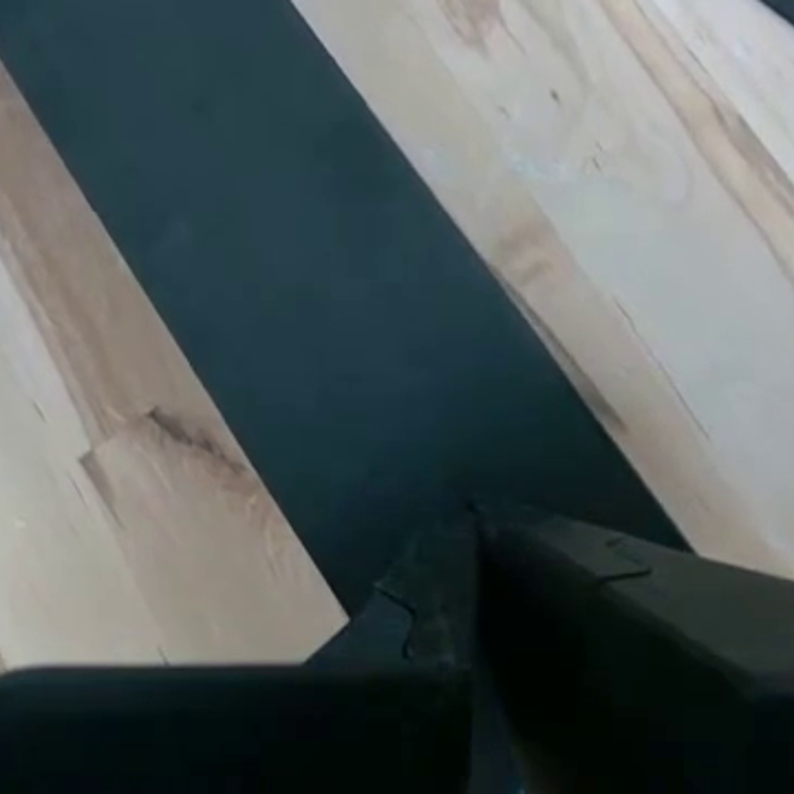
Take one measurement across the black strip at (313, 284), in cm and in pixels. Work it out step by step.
Real span ≈ 7.1 cm
Edges: (195, 368), (433, 201)
Apparent span = √((433 − 195)² + (368 − 201)²) = 291 px
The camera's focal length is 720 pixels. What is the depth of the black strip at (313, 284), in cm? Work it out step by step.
Depth = focal length × real span / apparent span = 720 × 7.1 / 291 = 17.6 cm
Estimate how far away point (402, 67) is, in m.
0.174
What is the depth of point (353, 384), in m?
0.167
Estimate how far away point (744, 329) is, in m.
0.153
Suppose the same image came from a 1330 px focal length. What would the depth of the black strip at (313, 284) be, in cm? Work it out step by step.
Depth = focal length × real span / apparent span = 1330 × 7.1 / 291 = 32.5 cm
